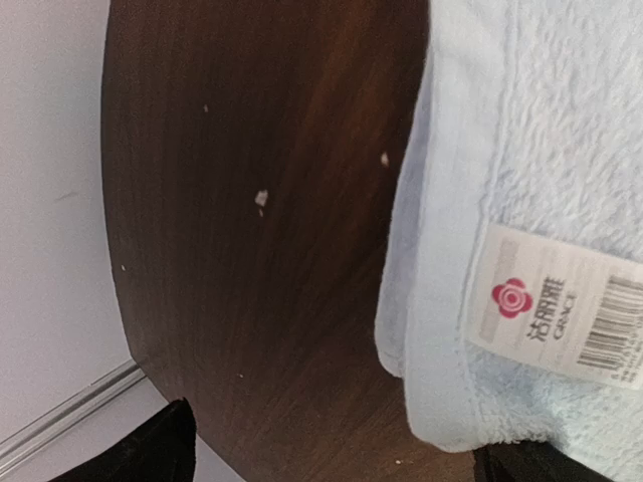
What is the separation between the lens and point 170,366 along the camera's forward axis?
0.292 meters

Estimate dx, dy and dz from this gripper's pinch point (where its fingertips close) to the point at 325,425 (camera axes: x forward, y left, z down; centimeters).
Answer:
(7.5, 0.4, 4.2)

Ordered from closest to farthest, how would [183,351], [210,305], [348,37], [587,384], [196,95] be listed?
[587,384] < [348,37] < [196,95] < [210,305] < [183,351]

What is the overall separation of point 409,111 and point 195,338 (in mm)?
207

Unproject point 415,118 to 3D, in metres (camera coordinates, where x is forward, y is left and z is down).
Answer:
(0.077, -0.021, -0.033)

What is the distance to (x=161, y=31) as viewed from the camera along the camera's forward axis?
0.128 m

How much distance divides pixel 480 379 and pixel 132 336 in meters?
0.391

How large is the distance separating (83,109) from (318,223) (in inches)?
8.25

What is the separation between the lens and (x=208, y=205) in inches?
5.97

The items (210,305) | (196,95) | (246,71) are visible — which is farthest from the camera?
(210,305)

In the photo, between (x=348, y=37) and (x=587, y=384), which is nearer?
(x=587, y=384)

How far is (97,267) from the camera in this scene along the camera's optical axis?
0.283m

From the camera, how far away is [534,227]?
0.205 feet

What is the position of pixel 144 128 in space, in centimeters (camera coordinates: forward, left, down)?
(16.4, 10.6, -7.0)

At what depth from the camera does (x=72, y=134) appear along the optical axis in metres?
0.190

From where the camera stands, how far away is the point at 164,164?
16.3cm

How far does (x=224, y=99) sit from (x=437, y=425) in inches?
5.41

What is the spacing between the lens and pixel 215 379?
0.232 metres

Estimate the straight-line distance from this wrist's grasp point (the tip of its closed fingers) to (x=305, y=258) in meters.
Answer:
0.062

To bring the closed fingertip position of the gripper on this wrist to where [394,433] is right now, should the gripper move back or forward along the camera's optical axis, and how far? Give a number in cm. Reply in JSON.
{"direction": "forward", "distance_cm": 4.5}

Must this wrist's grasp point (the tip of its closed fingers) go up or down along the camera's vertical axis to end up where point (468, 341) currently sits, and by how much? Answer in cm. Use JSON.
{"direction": "up", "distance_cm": 3.1}

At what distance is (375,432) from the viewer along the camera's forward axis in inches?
5.77

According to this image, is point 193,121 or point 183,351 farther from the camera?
point 183,351

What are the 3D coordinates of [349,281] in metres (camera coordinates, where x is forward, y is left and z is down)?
(0.120, -0.007, 0.011)

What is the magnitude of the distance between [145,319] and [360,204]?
0.883 ft

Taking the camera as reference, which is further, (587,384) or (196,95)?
(196,95)

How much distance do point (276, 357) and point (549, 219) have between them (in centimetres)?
14.4
